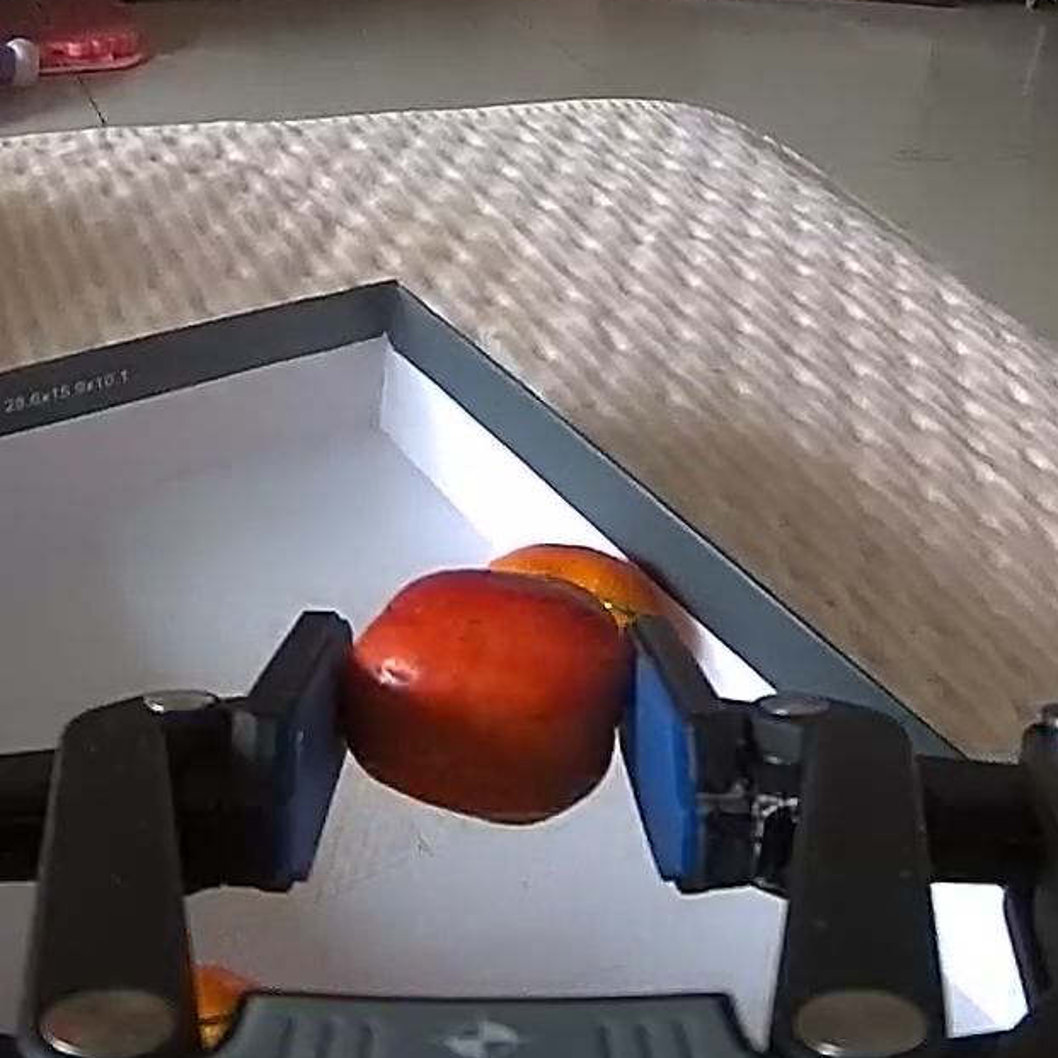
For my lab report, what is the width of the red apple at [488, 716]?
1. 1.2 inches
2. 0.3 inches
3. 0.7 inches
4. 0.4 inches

1

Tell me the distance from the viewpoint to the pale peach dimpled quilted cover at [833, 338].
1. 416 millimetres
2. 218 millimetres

1

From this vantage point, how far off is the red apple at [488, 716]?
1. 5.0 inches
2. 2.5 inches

1

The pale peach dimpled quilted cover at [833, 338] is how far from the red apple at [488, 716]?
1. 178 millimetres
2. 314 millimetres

2

